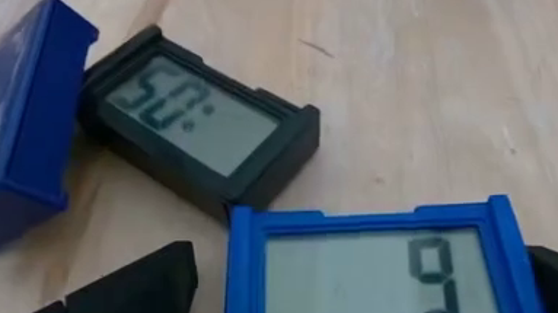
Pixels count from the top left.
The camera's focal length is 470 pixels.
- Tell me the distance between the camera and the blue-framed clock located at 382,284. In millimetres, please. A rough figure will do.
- 97 millimetres
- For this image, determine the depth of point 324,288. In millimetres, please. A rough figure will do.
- 97 millimetres
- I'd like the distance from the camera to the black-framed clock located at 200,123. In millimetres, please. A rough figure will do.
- 127 millimetres
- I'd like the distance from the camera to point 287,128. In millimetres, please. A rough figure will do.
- 123 millimetres
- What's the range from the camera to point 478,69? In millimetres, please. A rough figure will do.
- 148 millimetres
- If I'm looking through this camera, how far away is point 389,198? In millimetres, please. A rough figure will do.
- 123 millimetres
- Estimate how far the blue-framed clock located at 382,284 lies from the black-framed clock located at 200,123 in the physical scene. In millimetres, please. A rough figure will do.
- 63 millimetres
